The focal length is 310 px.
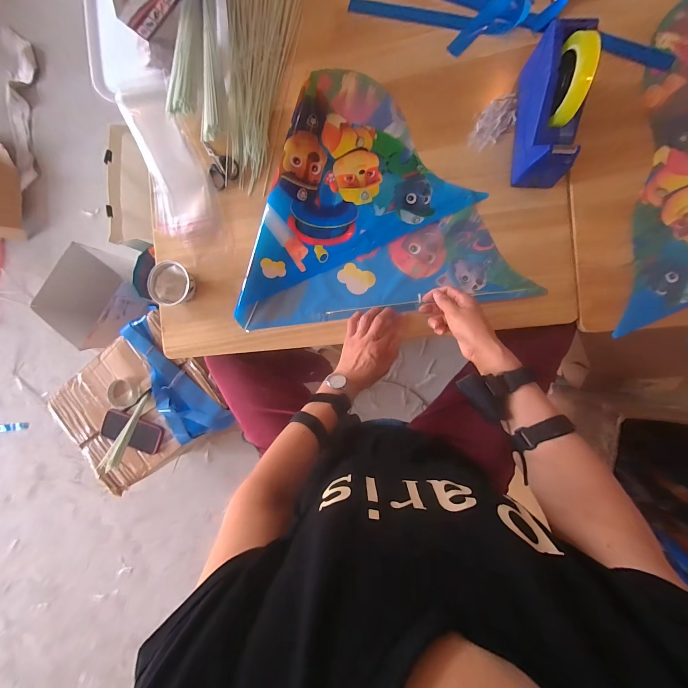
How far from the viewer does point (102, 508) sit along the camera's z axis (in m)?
1.264

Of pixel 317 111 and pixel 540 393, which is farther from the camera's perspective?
pixel 317 111

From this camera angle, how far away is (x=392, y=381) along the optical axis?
111.5cm

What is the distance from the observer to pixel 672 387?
79.8cm

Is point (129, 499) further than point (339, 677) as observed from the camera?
Yes

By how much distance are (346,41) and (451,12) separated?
194 mm

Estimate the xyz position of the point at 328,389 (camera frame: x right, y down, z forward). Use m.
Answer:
(-0.026, 0.078, 0.521)

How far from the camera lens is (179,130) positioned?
56.3 centimetres

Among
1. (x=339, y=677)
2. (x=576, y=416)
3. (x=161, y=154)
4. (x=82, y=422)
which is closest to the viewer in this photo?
(x=339, y=677)

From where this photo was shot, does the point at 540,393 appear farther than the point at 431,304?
No

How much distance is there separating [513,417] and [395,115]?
561 mm

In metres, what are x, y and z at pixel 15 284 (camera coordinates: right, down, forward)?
(-1.363, -0.248, 1.270)

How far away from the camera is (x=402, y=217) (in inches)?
22.30

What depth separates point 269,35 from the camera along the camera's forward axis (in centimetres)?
58.3

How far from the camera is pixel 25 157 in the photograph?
126.8 centimetres

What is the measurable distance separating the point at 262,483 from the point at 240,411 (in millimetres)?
260

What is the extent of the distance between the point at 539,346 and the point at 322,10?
759 millimetres

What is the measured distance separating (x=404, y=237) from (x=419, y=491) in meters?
0.434

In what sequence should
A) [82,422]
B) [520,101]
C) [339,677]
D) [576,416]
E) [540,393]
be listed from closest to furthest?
[339,677] → [540,393] → [520,101] → [576,416] → [82,422]

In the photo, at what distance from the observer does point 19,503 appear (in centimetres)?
128.0

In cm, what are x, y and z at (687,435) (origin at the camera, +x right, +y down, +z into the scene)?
(76.8, 20.6, 68.5)

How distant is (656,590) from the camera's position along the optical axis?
25.7cm

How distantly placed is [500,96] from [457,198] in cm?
19.4
